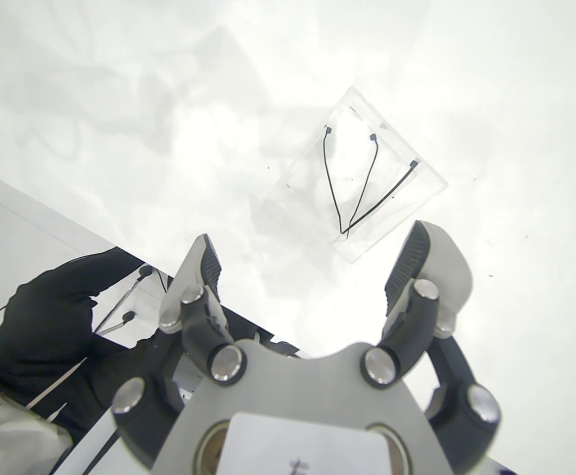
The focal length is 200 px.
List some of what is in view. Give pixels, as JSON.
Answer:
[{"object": "clear tray", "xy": [433, 174]}]

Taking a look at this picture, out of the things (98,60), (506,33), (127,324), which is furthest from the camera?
(127,324)

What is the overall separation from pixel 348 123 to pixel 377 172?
0.048 m

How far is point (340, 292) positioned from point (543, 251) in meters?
0.193

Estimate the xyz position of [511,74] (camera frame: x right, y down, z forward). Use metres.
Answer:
(0.144, -0.103, 0.140)

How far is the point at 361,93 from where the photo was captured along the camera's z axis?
15.6 centimetres

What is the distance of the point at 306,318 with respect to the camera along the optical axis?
255 millimetres

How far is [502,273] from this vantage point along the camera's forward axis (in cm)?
19.8

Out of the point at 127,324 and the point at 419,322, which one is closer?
the point at 419,322

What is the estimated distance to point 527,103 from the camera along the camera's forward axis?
14.5 centimetres

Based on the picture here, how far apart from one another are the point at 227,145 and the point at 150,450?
0.619 feet

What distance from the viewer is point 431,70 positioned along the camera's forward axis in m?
0.145

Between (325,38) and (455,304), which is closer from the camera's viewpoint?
(455,304)

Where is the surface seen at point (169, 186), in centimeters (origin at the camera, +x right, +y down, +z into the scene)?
(-14.2, -3.7, 20.8)

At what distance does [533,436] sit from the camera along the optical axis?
287mm

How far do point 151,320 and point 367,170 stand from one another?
64.30 inches

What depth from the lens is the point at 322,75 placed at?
0.507ft

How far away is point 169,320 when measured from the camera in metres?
0.079
